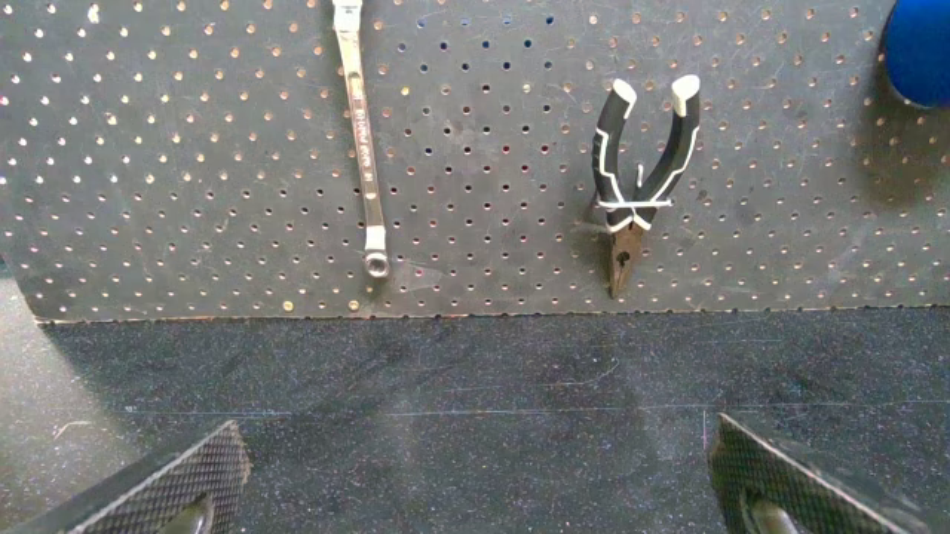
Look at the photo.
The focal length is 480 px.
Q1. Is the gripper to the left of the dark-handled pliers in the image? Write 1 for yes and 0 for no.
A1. 1

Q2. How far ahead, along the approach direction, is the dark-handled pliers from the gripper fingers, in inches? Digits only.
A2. 8.9

